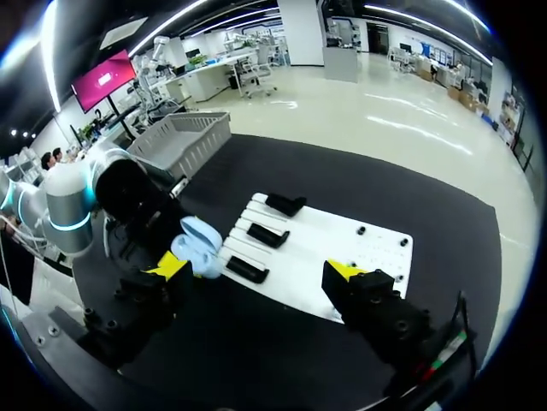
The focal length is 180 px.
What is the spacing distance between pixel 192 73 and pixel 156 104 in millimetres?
1132

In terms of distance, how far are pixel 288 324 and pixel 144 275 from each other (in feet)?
0.666

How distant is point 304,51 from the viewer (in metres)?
3.588

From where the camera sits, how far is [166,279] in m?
0.073

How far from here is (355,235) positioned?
25.0cm

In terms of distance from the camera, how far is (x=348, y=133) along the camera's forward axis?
1.710 meters

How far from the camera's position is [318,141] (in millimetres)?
1695

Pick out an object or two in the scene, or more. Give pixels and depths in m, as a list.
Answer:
- black stands [267,235]: 0.258 m

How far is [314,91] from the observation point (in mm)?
2581

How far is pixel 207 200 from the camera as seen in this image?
1.183 feet

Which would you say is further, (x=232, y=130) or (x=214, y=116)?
(x=232, y=130)

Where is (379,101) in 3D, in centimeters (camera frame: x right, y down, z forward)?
(187.6, -158.8, 214.3)

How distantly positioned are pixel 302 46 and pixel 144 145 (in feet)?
16.893

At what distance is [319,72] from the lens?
3.417 metres

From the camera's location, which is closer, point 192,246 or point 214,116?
point 192,246

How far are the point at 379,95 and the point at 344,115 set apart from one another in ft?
4.200

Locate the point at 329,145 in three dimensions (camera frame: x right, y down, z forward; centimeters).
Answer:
(64.6, -53.7, 163.3)

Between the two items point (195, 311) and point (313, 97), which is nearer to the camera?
point (195, 311)
